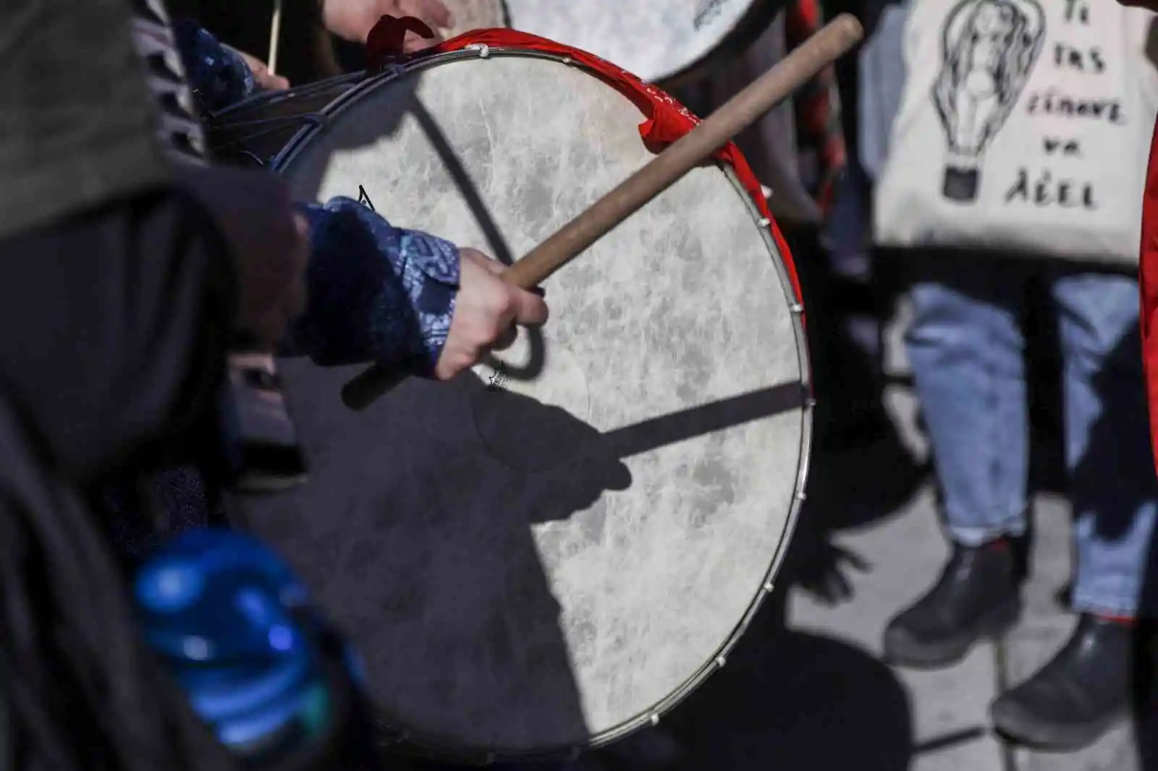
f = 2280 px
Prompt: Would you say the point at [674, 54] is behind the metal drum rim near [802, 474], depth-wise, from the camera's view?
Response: yes

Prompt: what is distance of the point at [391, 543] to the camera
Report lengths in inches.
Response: about 64.0 inches

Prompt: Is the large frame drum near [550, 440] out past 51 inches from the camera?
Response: yes

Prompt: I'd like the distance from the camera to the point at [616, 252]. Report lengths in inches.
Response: about 67.6 inches

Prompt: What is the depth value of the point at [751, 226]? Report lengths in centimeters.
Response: about 174.7 centimeters

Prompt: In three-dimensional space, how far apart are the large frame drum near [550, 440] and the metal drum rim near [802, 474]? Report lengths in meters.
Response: about 0.218 meters

